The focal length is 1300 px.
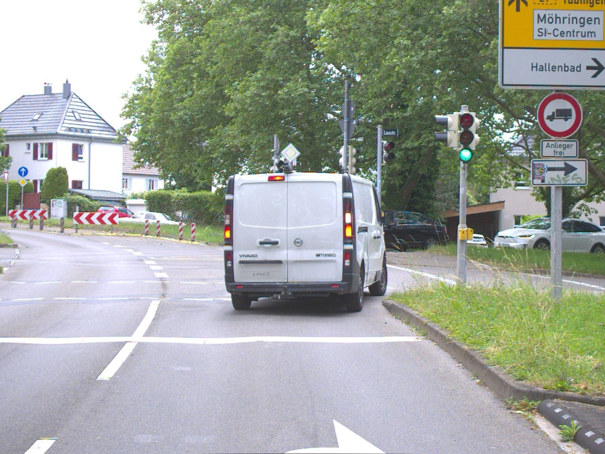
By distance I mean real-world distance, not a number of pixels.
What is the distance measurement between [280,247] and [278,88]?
33.8m

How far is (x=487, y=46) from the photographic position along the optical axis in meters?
36.4

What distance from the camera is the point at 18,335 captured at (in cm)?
1526

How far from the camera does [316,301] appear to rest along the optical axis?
17815 millimetres

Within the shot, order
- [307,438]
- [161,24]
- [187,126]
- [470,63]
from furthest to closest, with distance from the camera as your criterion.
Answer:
1. [161,24]
2. [187,126]
3. [470,63]
4. [307,438]

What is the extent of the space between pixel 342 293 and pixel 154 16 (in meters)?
51.5

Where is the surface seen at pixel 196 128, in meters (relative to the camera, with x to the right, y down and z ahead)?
(-4.85, -4.46, 58.86)

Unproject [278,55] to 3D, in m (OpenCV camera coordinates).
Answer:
(-0.94, -6.65, 50.56)

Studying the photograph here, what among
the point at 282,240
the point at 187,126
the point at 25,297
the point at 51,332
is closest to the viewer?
the point at 51,332

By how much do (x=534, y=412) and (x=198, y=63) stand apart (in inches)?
2362

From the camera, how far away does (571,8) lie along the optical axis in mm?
16620

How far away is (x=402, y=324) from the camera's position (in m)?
16.7

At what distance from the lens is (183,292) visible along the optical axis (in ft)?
72.5

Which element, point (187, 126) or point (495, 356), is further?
point (187, 126)

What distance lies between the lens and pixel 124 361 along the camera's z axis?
12629 mm

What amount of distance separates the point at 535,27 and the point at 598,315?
3.73m

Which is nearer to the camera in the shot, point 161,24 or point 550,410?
point 550,410

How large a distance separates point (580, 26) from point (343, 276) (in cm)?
445

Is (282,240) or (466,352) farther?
(282,240)

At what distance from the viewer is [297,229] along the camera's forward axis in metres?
17.4

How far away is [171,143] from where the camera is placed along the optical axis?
62403mm

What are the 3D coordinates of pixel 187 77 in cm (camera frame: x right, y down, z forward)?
(-553, -711, 6221)

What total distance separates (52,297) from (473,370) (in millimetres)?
10754
